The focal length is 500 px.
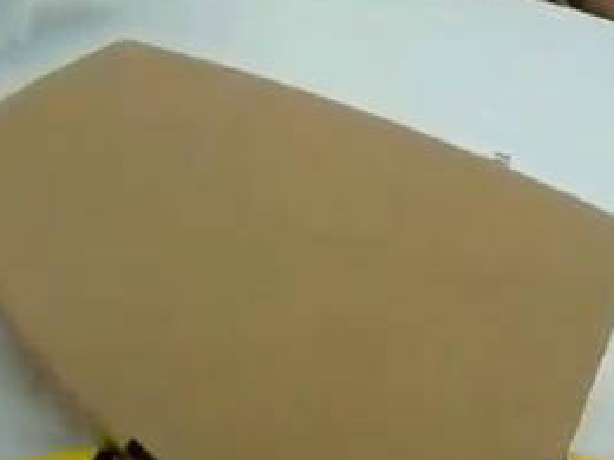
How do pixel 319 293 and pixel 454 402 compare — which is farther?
pixel 319 293

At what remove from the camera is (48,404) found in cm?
20.1

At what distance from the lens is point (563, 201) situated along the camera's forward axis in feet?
0.49

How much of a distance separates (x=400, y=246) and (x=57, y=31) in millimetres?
682

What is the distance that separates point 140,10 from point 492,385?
718 millimetres

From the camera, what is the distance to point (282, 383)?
0.361 feet

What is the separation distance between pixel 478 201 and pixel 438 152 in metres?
0.03

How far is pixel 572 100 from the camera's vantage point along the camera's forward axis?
43.5 centimetres

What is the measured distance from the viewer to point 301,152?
17.2 centimetres

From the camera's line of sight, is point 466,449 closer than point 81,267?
Yes

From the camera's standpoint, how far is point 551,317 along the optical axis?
0.12 m

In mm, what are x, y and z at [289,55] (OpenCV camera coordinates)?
(-18, -180, 492)

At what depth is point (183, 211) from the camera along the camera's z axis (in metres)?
0.15

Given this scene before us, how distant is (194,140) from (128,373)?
97 mm

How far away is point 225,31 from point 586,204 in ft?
1.65

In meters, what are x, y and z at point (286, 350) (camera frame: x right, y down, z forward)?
(-0.005, 0.029, 0.116)

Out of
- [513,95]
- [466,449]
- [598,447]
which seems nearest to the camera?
[466,449]

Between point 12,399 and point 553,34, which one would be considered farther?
point 553,34

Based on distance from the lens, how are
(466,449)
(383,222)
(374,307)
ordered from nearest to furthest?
(466,449)
(374,307)
(383,222)

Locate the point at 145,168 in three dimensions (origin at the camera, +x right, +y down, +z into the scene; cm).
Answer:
(-5.7, -2.2, 17.0)

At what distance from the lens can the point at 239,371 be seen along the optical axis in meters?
0.11

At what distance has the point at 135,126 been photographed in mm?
191
